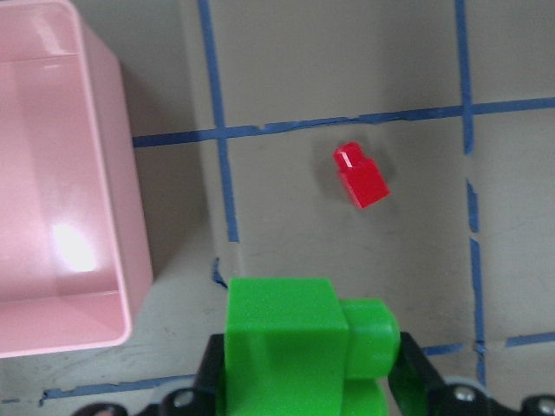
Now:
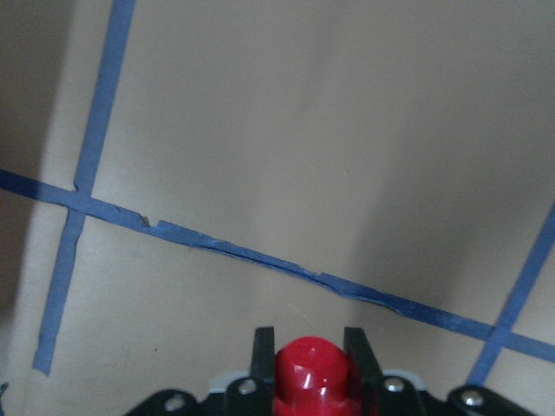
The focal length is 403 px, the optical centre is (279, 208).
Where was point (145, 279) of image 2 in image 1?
[270, 160]
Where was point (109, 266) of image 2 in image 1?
[249, 161]
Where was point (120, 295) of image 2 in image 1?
[260, 176]
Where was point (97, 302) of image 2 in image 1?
[250, 185]
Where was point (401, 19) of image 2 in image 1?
out of view
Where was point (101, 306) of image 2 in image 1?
[253, 186]
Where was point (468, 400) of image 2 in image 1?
on the gripper
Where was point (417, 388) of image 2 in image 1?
on the gripper
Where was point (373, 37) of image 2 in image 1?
out of view
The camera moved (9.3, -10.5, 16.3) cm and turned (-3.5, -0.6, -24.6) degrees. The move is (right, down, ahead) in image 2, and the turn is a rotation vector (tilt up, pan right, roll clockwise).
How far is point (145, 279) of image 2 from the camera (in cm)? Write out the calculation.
Same point in image 1: (270, 160)
Lens distortion: small
Corrected for the turn = (270, 160) rotated by (3.5, 0.6, 24.6) degrees = (300, 137)
Parallax in x = 300 − 145 = 155 px
Pixels from centre = 300 − 279 = 21 px
Depth = (focal length × move right − pixels from centre × move ahead) / parallax = (403 × 9.3 − 21 × 16.3) / 155 = (3747.9 − 342.3) / 155 = 3405.6 / 155 = 22.0 cm
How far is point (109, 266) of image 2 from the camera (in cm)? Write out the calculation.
Same point in image 1: (249, 161)
Lens distortion: small
Corrected for the turn = (249, 161) rotated by (3.5, 0.6, 24.6) degrees = (281, 129)
Parallax in x = 281 − 109 = 172 px
Pixels from centre = 281 − 279 = 2 px
Depth = (focal length × move right − pixels from centre × move ahead) / parallax = (403 × 9.3 − 2 × 16.3) / 172 = (3747.9 − 32.6) / 172 = 3715.3 / 172 = 21.6 cm
